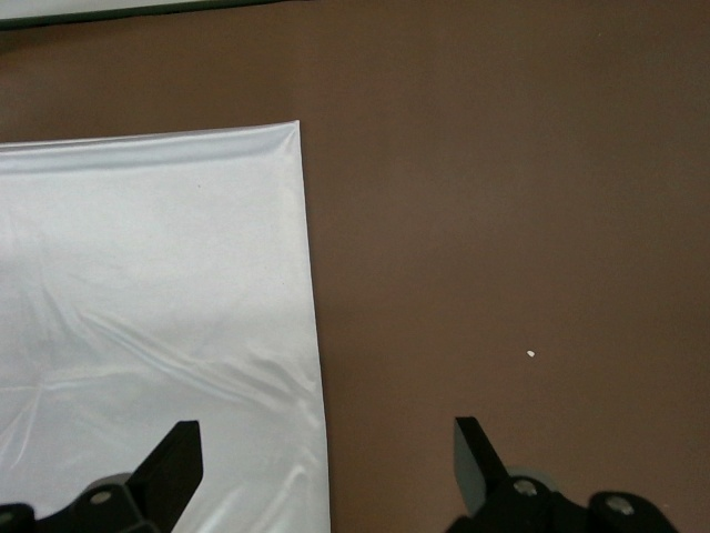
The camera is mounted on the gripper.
Q1. Would you say the surface at (636, 514) is behind the surface at (195, 460), depth-wise, from the camera's view?
A1. nope

Q2. Would you say the surface at (691, 328) is behind the surface at (150, 484), depth-wise, from the camera's view?
A2. yep

Q3. How long would a straight line from the surface at (503, 470) to the surface at (195, 460) be in m? Roughly is fine. Tell me briefly.
A3. The estimated distance from the surface at (195, 460) to the surface at (503, 470) is 0.10 m.

